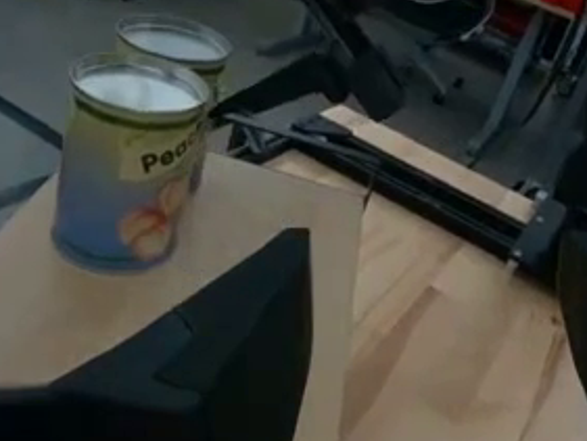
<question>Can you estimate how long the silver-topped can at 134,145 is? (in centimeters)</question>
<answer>11.1</answer>
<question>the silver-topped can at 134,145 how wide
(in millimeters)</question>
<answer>61</answer>
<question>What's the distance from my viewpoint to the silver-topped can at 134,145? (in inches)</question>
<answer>12.5</answer>
